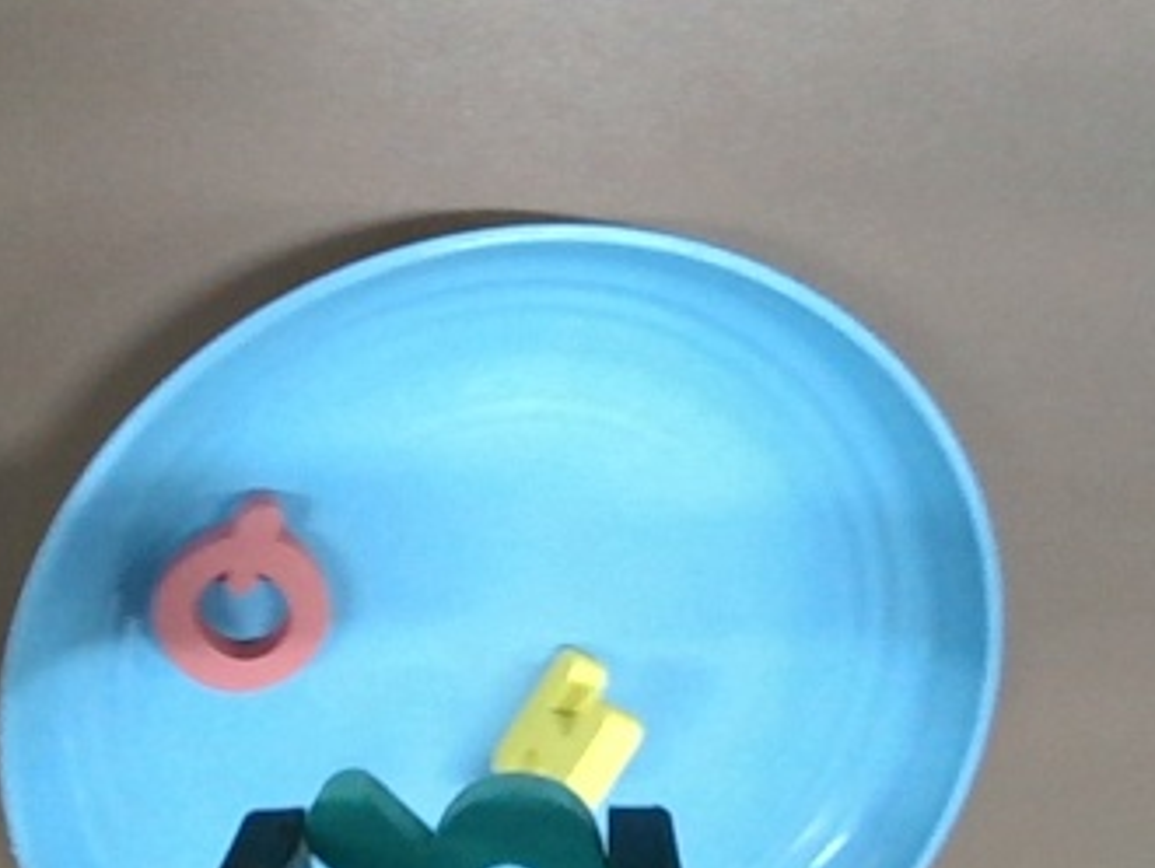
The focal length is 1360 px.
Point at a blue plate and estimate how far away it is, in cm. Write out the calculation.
Position in the image: (614, 442)
Edge pixels: (25, 584), (998, 606)
Span in the image = sqrt((998 - 25)**2 + (606 - 584)**2) = 973 px
Real span ~ 18.6 cm
Distance = focal length * real span / span in the image = 1360 * 18.6 / 973 = 26.0 cm
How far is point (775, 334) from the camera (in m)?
0.255
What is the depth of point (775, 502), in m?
0.275
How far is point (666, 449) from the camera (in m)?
0.268
